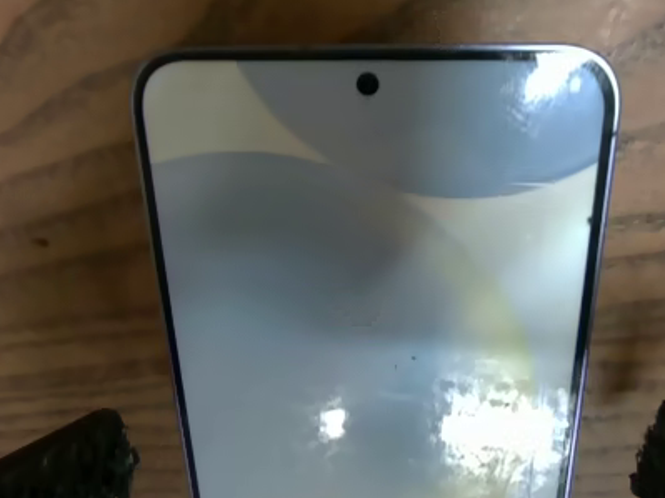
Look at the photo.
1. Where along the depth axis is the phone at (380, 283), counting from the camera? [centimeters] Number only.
9.2
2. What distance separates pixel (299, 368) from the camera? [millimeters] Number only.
99
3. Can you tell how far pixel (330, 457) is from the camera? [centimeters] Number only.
10.5
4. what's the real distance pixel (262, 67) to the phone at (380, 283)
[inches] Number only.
1.5
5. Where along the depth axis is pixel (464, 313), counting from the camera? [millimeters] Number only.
91
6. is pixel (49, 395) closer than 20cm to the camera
yes
